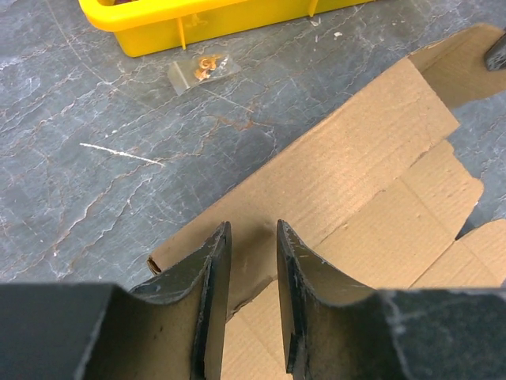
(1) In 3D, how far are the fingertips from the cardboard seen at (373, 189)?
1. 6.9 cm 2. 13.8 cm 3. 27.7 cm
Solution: 1. 6.9 cm
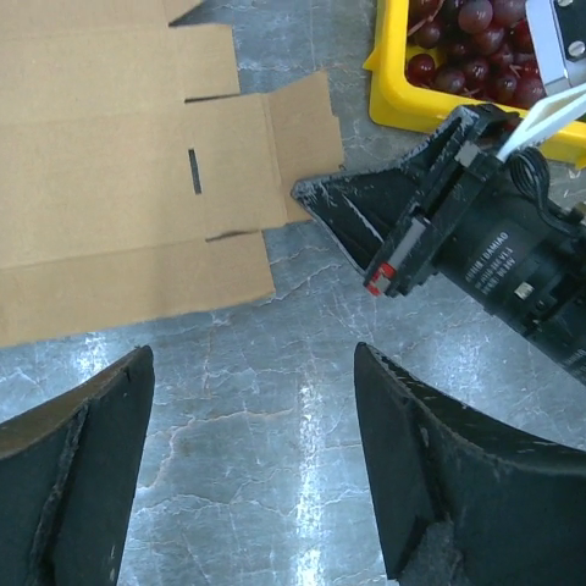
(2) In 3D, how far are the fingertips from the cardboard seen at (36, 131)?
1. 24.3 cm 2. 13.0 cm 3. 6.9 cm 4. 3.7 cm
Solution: 1. 24.3 cm
